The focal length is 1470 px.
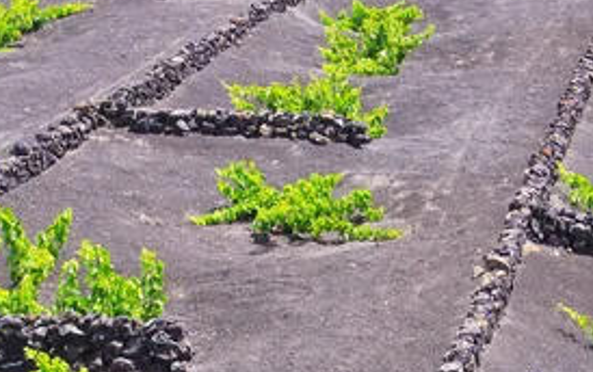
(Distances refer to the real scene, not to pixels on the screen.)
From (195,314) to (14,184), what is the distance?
13.9 feet

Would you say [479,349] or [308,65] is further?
[308,65]

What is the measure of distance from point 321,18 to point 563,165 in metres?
10.7

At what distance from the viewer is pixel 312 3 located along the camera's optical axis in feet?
97.5

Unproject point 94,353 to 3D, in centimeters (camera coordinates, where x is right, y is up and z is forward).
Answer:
(-179, -148, 1297)

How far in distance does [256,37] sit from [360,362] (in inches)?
567

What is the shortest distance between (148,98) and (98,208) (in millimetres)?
5057

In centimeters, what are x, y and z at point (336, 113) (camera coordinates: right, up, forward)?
(56, 102, 2085)

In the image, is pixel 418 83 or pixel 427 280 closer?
pixel 427 280

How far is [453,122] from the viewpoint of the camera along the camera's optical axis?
67.7 feet

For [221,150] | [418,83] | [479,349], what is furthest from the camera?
[418,83]

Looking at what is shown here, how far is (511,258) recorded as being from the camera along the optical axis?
14.3 meters

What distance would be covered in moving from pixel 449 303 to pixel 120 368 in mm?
3051

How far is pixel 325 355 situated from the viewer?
1266 cm

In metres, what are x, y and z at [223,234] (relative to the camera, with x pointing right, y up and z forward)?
(-0.82, -0.55, 16.71)

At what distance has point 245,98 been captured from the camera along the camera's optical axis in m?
22.4

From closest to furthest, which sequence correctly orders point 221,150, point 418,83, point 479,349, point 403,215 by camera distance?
point 479,349, point 403,215, point 221,150, point 418,83

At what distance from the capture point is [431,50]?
85.9 feet

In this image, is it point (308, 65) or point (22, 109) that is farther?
point (308, 65)

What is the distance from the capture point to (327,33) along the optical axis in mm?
26268

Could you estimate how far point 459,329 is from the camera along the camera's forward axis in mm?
12525

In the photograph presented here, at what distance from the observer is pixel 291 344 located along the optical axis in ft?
42.8

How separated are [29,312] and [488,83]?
11312 mm
